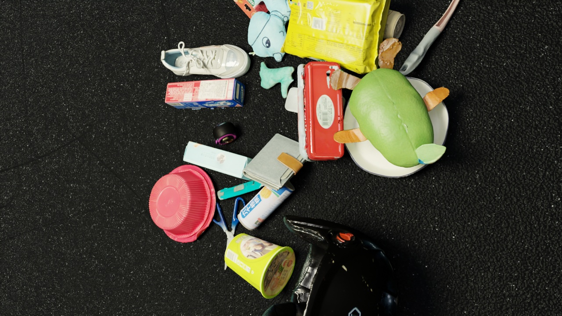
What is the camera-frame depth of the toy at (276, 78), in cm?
94.4
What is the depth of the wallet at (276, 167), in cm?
86.9
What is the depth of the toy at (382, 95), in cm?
74.5
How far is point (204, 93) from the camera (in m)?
0.982
